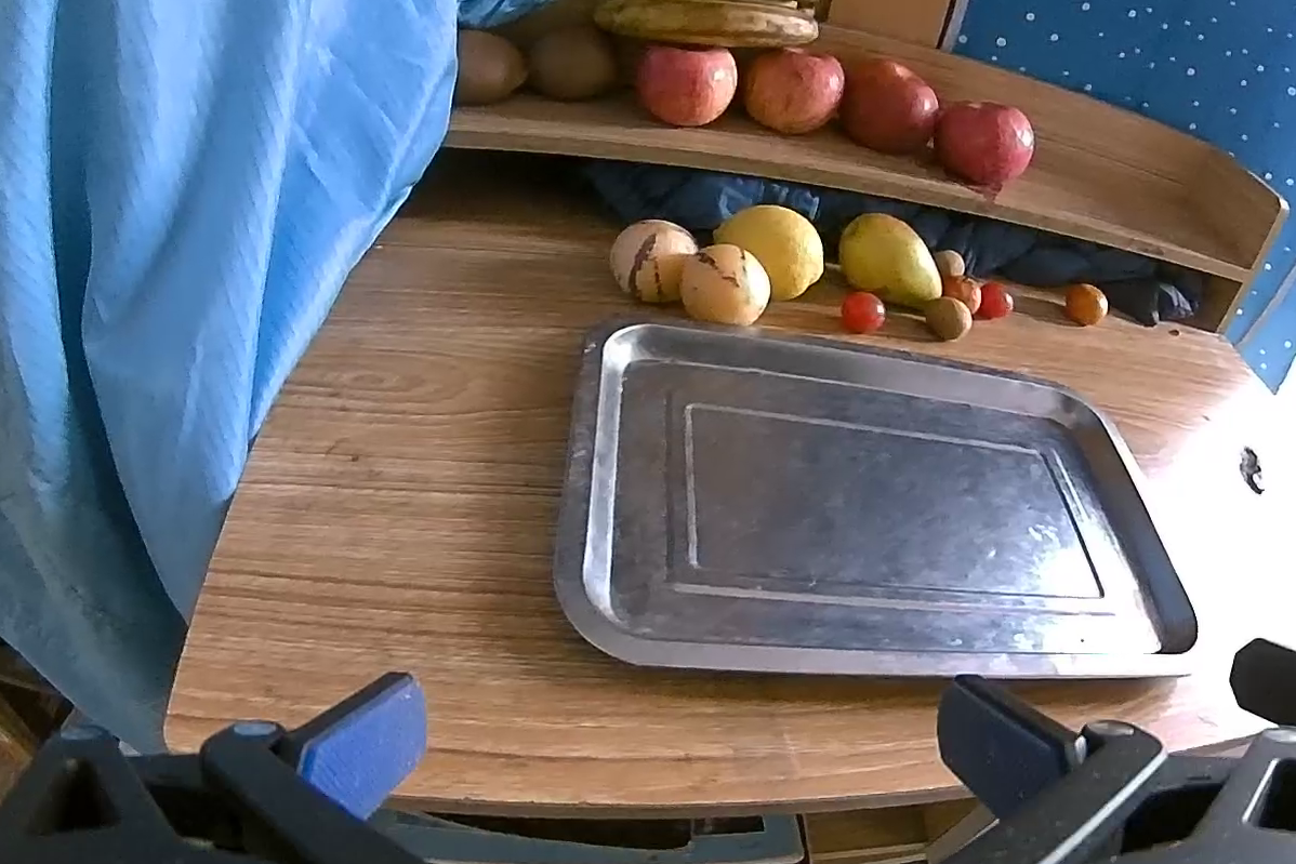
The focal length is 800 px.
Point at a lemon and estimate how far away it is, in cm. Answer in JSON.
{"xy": [780, 236], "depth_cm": 43.9}
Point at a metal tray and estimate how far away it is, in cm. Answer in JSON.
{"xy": [768, 504], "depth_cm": 35.4}
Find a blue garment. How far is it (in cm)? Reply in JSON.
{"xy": [136, 2], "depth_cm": 19.8}
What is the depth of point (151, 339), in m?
0.274
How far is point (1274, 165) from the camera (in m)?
0.547
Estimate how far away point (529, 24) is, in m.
0.456
